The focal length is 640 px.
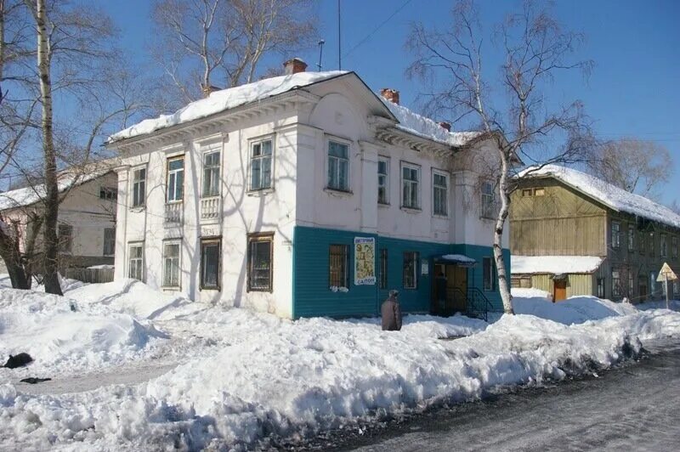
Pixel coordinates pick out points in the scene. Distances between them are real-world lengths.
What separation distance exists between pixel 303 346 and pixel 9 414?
13.7ft

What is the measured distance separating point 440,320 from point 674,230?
1431 inches

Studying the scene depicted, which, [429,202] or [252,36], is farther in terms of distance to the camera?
[252,36]

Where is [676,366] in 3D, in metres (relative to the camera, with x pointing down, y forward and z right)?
(3.06, 13.90, 7.31)

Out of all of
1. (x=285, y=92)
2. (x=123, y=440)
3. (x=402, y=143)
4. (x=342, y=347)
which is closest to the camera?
(x=123, y=440)

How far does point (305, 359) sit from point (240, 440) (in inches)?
83.1

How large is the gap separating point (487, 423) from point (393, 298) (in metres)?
6.51

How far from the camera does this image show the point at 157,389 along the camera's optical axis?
8.16 meters

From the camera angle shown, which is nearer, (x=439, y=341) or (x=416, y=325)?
(x=439, y=341)

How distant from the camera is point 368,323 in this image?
789 inches

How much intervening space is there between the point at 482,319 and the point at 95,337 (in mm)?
15394

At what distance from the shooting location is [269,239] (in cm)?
1973

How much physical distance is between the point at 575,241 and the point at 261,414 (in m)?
35.6

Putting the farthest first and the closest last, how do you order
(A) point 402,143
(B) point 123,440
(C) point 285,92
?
(A) point 402,143 > (C) point 285,92 > (B) point 123,440

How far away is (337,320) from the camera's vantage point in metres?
19.7

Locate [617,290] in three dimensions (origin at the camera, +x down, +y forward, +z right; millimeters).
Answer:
(4021, 40031, 17387)

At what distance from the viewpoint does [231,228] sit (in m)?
21.0

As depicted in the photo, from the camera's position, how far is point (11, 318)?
1385 cm

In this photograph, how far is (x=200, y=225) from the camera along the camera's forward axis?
22109 millimetres

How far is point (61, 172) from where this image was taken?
21266mm

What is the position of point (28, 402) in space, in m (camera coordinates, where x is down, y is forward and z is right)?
(1.99, 7.19, -3.51)

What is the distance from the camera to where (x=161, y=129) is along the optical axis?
23.3 m

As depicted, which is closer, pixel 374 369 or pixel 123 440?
pixel 123 440
